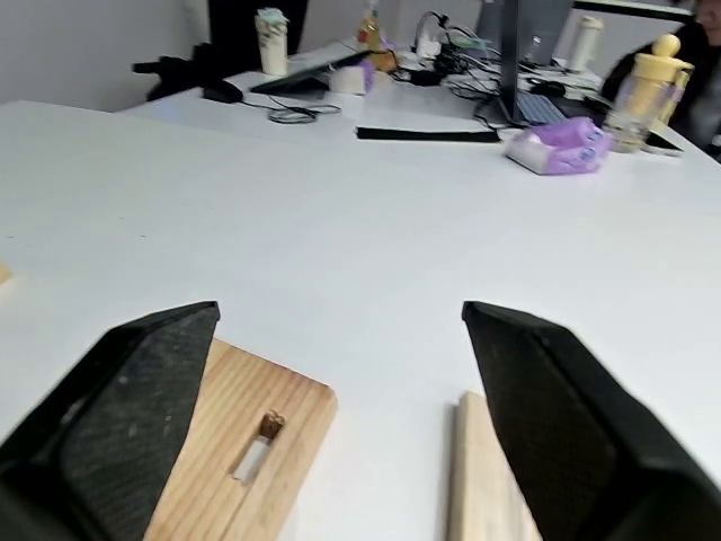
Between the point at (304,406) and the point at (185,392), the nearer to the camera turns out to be the point at (185,392).
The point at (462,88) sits 0.941 metres from the camera.
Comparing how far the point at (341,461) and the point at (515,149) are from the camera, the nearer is the point at (341,461).
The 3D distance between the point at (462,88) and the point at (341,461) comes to 1.034 metres.
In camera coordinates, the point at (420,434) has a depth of 0.215 metres.
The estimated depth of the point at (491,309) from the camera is 0.092 metres.
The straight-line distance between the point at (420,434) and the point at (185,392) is 0.170 metres.
